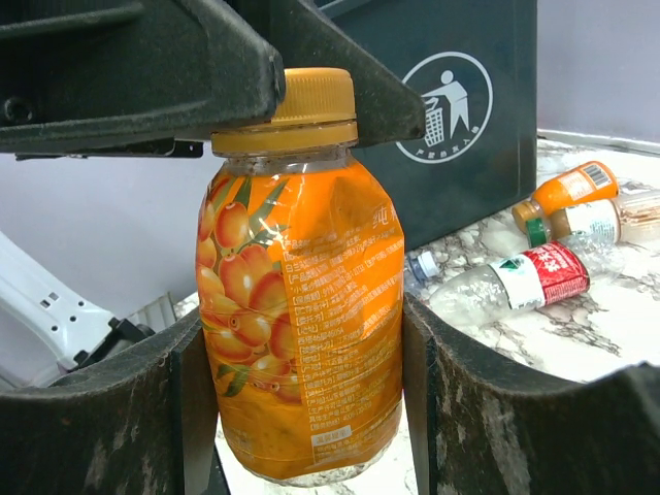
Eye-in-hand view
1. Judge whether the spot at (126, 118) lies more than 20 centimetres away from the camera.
no
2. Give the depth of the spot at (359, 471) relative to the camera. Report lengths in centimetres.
12.0 centimetres
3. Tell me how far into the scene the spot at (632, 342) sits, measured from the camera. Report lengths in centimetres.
37.8 centimetres
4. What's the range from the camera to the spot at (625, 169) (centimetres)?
57.6 centimetres
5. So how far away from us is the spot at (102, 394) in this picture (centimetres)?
6.4 centimetres
